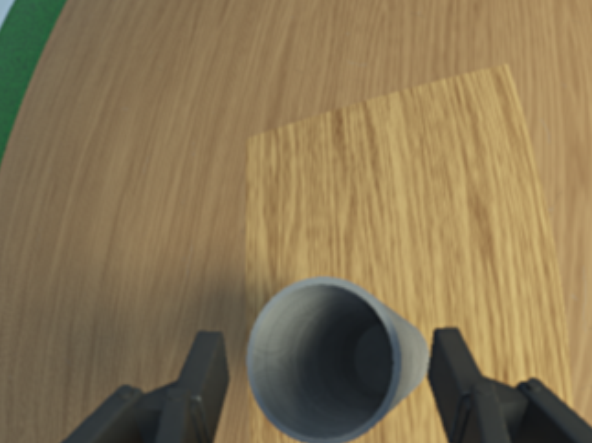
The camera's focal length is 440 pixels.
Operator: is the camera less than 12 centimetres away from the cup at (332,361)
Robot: No.
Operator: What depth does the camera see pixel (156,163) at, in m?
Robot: Close to 0.39 metres.
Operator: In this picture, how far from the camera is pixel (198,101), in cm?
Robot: That's 39 centimetres.
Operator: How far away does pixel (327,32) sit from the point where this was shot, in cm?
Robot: Pixel (327,32) sits about 33 centimetres away.
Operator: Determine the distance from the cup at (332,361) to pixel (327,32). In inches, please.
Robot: My estimate is 10 inches.
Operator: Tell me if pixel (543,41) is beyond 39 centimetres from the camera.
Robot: No.
